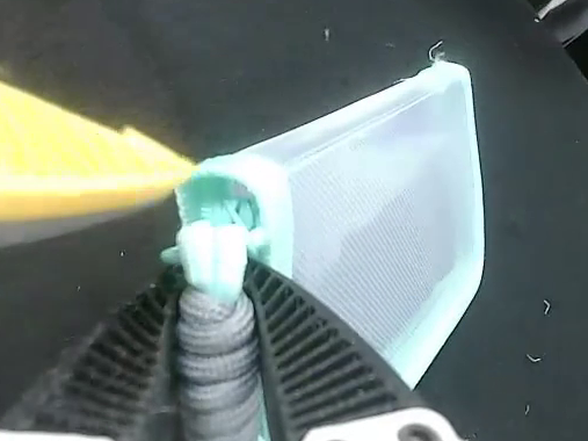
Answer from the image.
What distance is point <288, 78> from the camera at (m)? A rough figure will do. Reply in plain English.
In camera coordinates, point <288, 78> has a depth of 0.30 meters.
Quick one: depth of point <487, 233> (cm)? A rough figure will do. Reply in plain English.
Relative to the camera, point <487, 233> sits at a depth of 33 centimeters.
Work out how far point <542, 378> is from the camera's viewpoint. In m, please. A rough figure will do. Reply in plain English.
In camera coordinates, point <542, 378> has a depth of 0.31 meters.
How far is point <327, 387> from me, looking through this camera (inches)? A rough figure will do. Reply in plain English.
Point <327, 387> is at a depth of 4 inches.
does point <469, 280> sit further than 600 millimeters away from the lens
no
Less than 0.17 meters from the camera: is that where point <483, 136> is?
no
